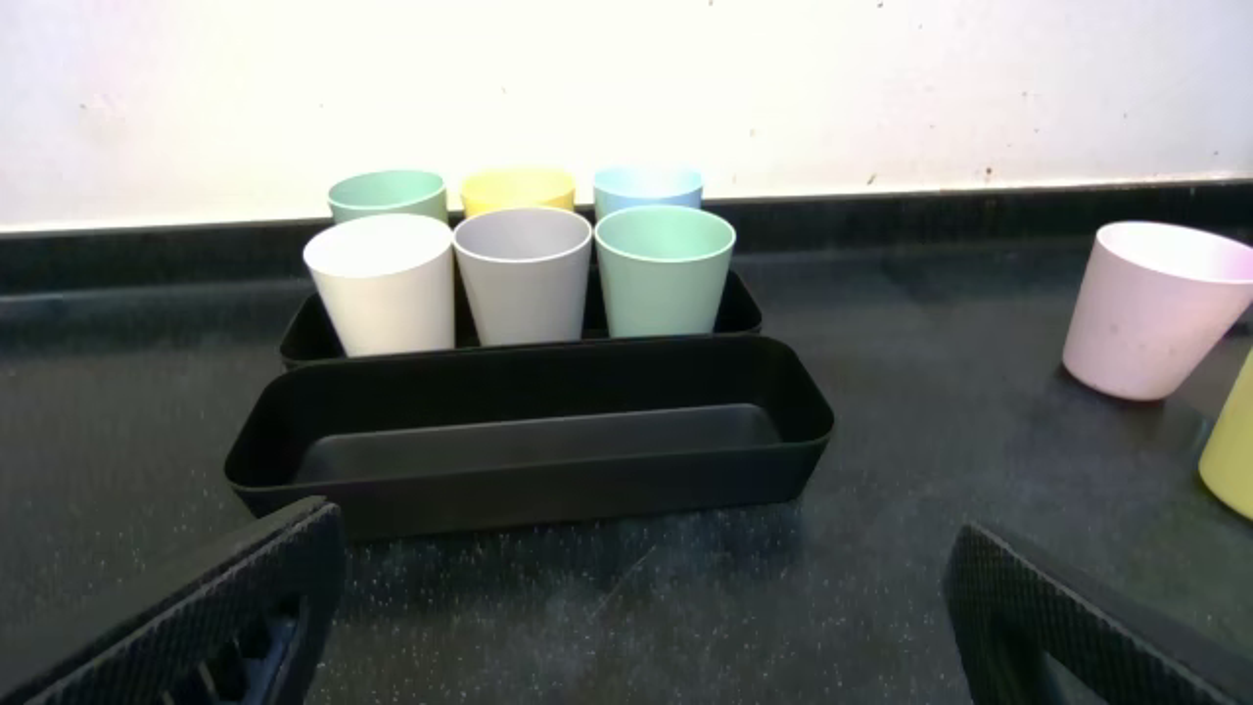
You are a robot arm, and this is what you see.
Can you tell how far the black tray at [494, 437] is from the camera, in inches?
approx. 12.9 in
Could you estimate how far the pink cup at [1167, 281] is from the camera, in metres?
approx. 0.316 m
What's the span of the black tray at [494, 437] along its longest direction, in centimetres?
approx. 25.8 cm
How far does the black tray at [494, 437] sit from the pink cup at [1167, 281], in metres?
approx. 0.350 m
